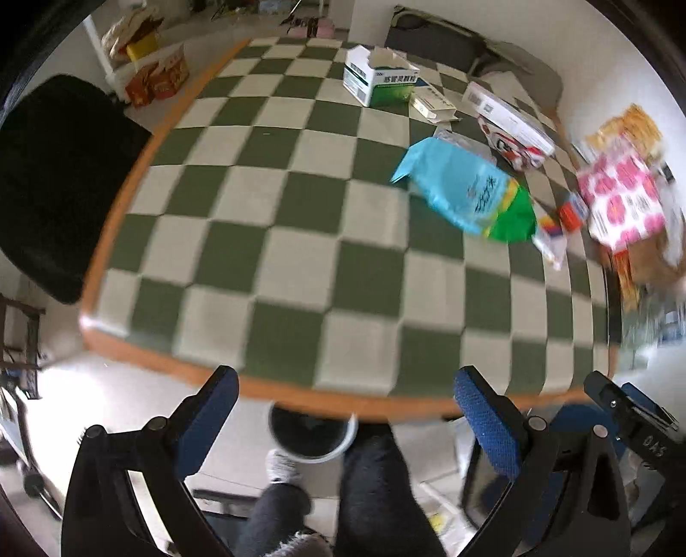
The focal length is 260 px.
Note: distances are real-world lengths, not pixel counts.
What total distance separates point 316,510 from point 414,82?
1.323m

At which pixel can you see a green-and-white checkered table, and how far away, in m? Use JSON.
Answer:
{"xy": [300, 266], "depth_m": 0.273}

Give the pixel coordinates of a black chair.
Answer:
[47, 184]

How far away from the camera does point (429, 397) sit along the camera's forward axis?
0.267 metres

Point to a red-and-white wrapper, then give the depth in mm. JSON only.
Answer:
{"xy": [521, 157], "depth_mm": 382}

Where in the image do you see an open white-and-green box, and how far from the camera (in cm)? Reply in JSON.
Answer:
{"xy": [380, 82], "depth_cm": 31.2}

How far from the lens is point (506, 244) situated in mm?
321

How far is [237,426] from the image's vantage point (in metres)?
0.853

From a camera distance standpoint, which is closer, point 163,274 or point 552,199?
point 163,274

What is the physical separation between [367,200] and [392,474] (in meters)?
0.573

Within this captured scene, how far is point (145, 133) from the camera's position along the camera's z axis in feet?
1.781

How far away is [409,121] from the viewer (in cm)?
35.4

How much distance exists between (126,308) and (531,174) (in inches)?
26.70

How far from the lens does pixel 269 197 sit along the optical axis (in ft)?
0.944

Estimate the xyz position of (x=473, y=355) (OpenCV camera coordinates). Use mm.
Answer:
(151, 75, 276)

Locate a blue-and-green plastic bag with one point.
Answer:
[467,193]

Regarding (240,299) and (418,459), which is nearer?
(240,299)

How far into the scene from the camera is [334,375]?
0.253 meters

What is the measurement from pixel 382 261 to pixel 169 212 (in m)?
0.270

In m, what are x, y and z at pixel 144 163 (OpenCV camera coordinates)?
(-0.304, -0.194, 0.279)

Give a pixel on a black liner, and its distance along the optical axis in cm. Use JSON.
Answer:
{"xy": [313, 433], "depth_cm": 76.9}

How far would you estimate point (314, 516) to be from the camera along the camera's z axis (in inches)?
30.36
